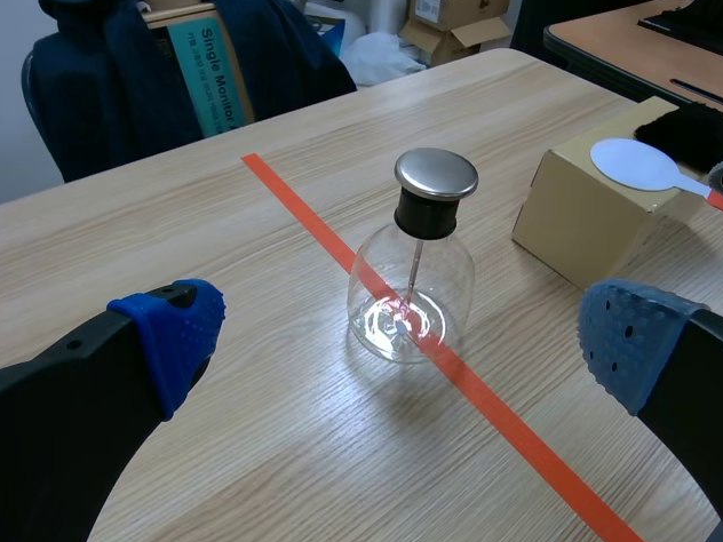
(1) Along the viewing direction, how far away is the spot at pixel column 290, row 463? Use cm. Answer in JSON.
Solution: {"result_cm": 29.9}
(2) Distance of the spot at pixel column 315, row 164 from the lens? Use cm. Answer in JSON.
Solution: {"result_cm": 52.4}
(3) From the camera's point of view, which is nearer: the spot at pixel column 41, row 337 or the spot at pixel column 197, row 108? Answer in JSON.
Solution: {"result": "spot at pixel column 41, row 337"}
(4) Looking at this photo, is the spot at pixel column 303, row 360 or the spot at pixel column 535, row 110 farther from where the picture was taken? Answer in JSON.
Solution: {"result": "spot at pixel column 535, row 110"}
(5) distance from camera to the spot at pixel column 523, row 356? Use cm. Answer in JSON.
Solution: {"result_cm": 36.1}
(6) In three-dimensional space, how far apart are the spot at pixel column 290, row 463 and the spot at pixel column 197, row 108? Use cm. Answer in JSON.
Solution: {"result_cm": 48.1}
